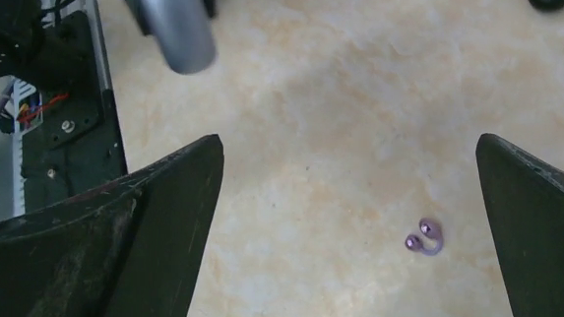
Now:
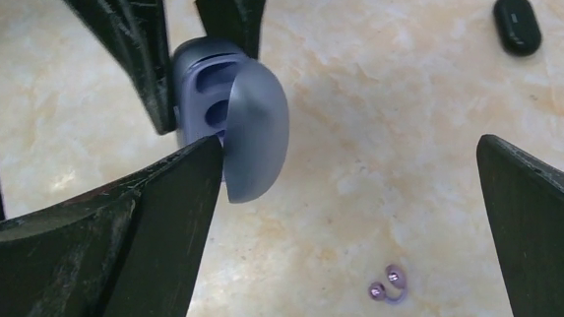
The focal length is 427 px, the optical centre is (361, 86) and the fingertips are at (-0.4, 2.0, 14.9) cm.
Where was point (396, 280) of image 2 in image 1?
[428, 232]
